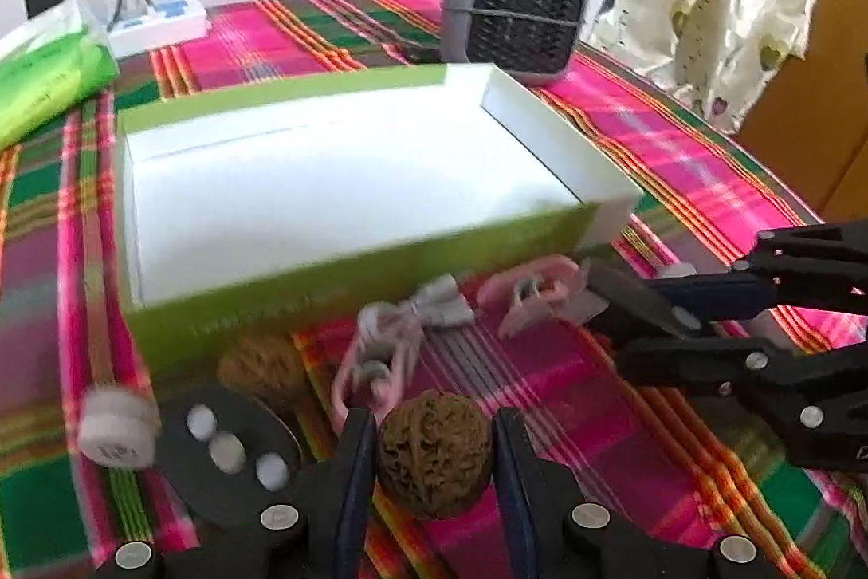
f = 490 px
Horizontal move in the image needed to bring the white power strip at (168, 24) to the brown wrinkled walnut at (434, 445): right.
The answer for where the white power strip is vertically in the image relative to the brown wrinkled walnut is up.
Along the camera's depth axis, the white power strip relative to the brown wrinkled walnut is farther.
